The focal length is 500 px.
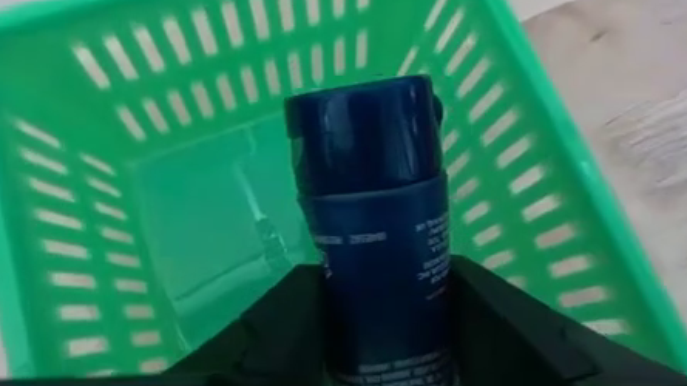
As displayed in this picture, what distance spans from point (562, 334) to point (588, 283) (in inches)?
1.76

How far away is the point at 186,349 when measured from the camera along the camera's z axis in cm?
14.0

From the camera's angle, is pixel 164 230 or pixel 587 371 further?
pixel 164 230

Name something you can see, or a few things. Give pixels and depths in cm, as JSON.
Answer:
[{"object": "dark blue tube", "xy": [375, 233], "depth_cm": 8.3}]

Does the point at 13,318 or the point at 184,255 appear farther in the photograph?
the point at 184,255

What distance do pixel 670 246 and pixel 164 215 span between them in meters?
0.158

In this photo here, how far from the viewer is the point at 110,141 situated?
0.139 meters

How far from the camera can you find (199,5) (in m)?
0.113

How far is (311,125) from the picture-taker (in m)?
0.083

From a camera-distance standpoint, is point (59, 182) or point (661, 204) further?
point (661, 204)

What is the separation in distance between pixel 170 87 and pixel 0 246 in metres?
0.059

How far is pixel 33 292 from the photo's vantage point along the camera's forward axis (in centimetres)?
9.4

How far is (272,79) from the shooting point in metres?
0.145

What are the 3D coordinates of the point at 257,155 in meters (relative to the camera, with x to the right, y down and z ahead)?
(-0.027, -0.012, 0.156)

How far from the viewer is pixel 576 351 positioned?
6.6 cm

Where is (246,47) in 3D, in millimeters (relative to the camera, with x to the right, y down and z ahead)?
(-26, -38, 130)

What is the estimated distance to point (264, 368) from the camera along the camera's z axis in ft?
0.202

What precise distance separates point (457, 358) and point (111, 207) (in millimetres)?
101
